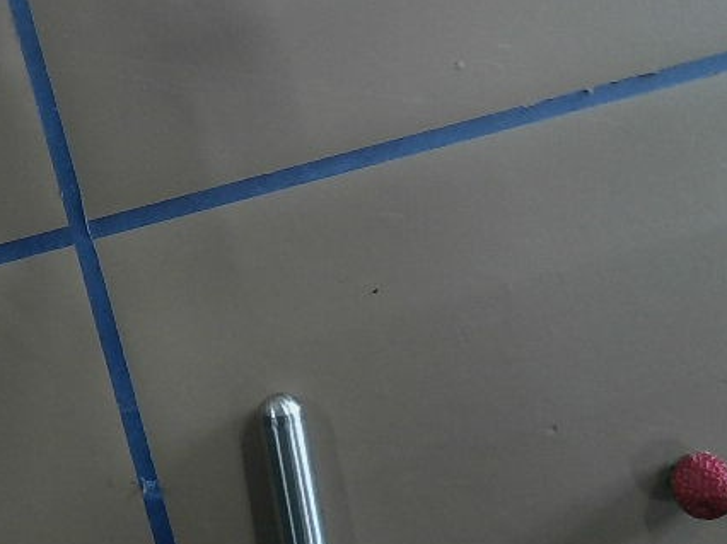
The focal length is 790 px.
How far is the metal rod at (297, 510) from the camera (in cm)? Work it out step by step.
Real size ~ 2.0 cm
Opposite edges: (278, 514), (319, 507)
Size in pixels = sqrt((319 - 278)**2 + (514 - 507)**2) = 42 px
Distance from the camera = focal length * real size / size in pixels = 790 * 2.0 / 42 = 37.6 cm
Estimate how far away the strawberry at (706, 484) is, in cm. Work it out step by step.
Real size ~ 3.1 cm
Opposite edges: (706, 452), (706, 519)
Size in pixels = 519 - 452 = 67 px
Distance from the camera = focal length * real size / size in pixels = 790 * 3.1 / 67 = 36.6 cm
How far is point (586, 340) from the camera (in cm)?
40.2
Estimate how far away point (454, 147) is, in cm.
40.0
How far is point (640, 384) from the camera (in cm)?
40.2
